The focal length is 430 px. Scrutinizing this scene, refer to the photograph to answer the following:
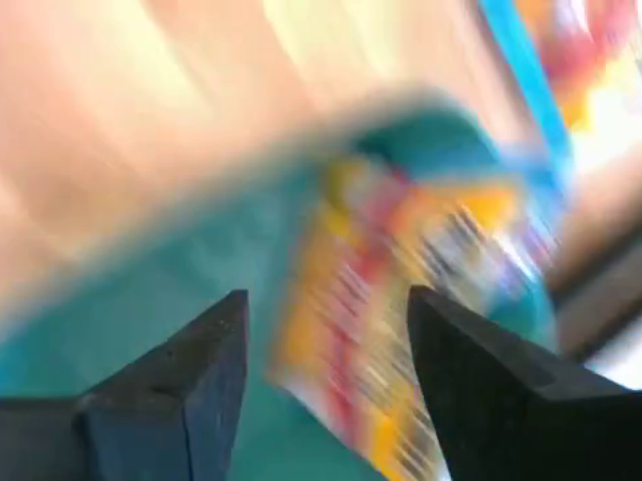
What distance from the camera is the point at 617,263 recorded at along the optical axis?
0.32 m

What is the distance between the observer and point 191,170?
0.20m

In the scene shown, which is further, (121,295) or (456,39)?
(456,39)

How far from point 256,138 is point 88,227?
87 mm

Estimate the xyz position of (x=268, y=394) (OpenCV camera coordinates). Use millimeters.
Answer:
(-30, 86, 240)

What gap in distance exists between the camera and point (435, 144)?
0.25 metres

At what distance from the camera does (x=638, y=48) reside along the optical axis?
0.30 meters

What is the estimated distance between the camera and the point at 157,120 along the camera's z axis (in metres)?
0.19

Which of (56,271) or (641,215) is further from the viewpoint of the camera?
(641,215)

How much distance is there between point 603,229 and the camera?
314 millimetres

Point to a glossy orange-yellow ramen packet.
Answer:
(389,297)

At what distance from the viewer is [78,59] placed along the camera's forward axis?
0.564ft

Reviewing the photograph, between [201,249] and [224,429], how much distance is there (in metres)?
0.14

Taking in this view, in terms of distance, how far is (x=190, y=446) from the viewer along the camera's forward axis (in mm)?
60

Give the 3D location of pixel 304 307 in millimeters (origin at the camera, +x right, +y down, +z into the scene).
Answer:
(-9, 34, 222)

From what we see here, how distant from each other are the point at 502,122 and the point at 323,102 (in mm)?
115

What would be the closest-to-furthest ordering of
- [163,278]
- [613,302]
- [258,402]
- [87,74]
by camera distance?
[87,74]
[163,278]
[258,402]
[613,302]

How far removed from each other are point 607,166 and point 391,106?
0.565 feet
